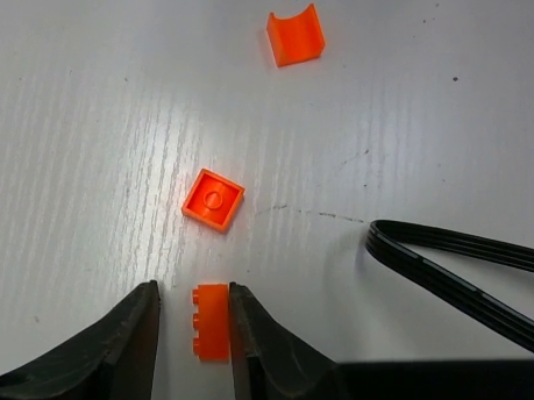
Question: If the aim is to nudge the small orange lego located at [297, 41] so it ends up nearer the tiny orange plastic brick located at [209, 297], should the gripper contact the small orange lego located at [297, 41] on its right or left side from the camera's perspective?
A) left
B) right
Answer: B) right

Question: If you edit the photo so the small orange lego located at [297, 41] and the tiny orange plastic brick located at [209, 297] trade places, would the tiny orange plastic brick located at [209, 297] then be on the right or left of the small orange lego located at [297, 41]?
A) left
B) right
Answer: B) right

